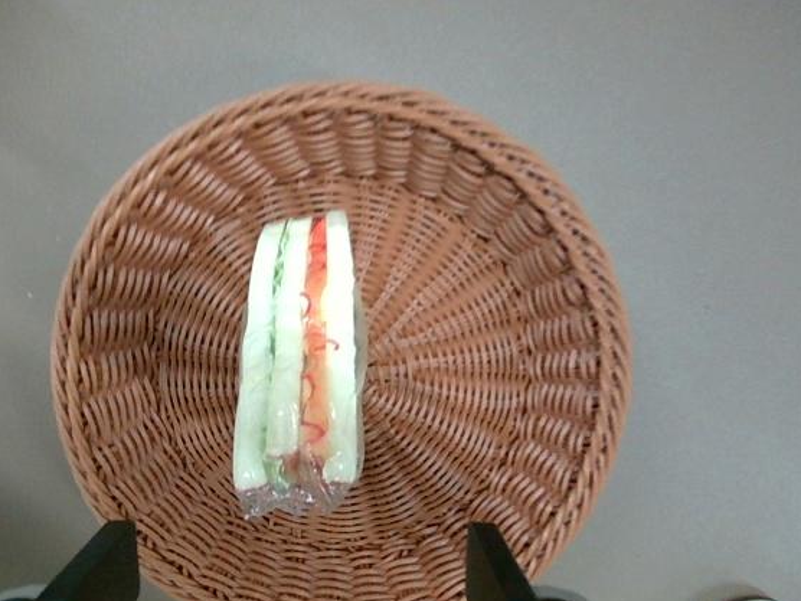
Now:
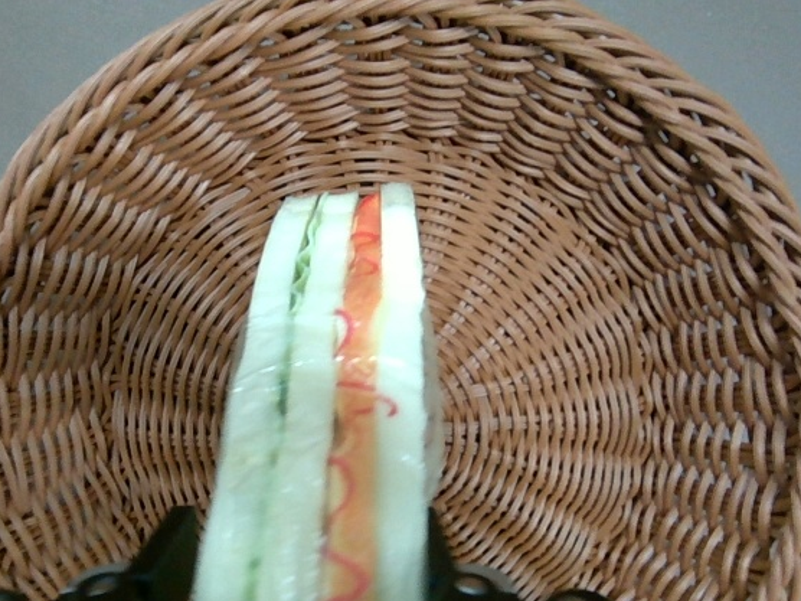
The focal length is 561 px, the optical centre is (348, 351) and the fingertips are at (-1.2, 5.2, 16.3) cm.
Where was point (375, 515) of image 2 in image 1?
[327, 400]
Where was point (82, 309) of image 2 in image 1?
[136, 307]
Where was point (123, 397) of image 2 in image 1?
[165, 366]
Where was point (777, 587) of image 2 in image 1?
[594, 452]
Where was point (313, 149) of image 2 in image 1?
[281, 189]
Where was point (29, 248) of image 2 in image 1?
[104, 270]
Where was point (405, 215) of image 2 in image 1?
[341, 231]
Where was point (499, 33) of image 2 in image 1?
[387, 116]
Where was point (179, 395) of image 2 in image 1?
[203, 362]
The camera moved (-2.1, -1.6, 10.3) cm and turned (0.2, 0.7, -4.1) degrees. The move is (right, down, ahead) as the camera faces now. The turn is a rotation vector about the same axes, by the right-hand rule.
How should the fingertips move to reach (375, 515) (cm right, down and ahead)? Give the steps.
In image 1: (327, 400)
Lens distortion: small
Without the rotation = (327, 400) rotated by (-0.2, -0.7, 4.1) degrees = (317, 400)
Shift in y = 400 − 515 = -115 px
Pixels from centre = 400 − 351 = 49 px
Depth = (focal length × move down − pixels from centre × move ahead) ÷ shift = (561 × (-1.6) − 49 × 10.3) ÷ (-115) = (-897.6 − 504.7) ÷ (-115) = -1402.3 ÷ (-115) = 12.2 cm
Right of the camera = (x − centre x) × depth ÷ focal length = (375 − 348) × 12.2 ÷ 561 = 0.6 cm
Down from the camera = (y − centre y) × depth ÷ focal length = (515 − 351) × 12.2 ÷ 561 = 3.6 cm
From the fingertips = (right, down, depth) − fingertips = (0.6, 3.6, 12.2) − (-1.2, 5.2, 16.3) = (1.8, -1.6, -4.1) cm
Between the fingers? no
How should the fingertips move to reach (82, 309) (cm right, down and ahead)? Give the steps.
In image 1: (136, 307)
Lens distortion: small
Without the rotation = (136, 307) rotated by (-0.2, -0.7, 4.1) degrees = (132, 293)
Shift in x = 132 − 82 = 50 px
Pixels from centre = 132 − 348 = -216 px
Depth = (focal length × move right − pixels from centre × move ahead) ÷ shift = (561 × (-2.1) − (-216) × 10.3) ÷ 50 = (-1178.1 − (-2224.8)) ÷ 50 = 1046.7 ÷ 50 = 20.9 cm
Right of the camera = (x − centre x) × depth ÷ focal length = (82 − 348) × 20.9 ÷ 561 = -9.9 cm
Down from the camera = (y − centre y) × depth ÷ focal length = (309 − 351) × 20.9 ÷ 561 = -1.6 cm
From the fingertips = (right, down, depth) − fingertips = (-9.9, -1.6, 20.9) − (-1.2, 5.2, 16.3) = (-8.7, -6.8, 4.6) cm
Between the fingers? no
